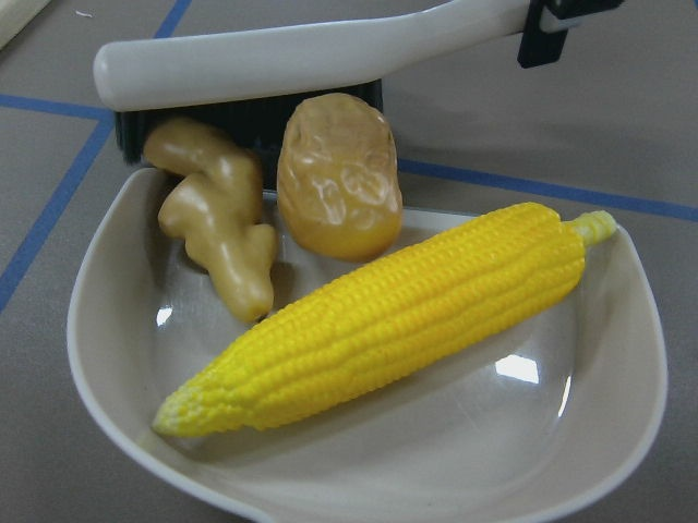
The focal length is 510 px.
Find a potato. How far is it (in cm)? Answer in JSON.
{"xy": [338, 173], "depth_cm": 20.2}
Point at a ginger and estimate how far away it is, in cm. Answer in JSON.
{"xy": [218, 218], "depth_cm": 21.8}
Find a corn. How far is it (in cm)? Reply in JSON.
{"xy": [393, 323], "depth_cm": 18.7}
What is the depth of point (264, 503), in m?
0.189
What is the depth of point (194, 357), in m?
0.221
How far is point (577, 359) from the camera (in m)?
0.231
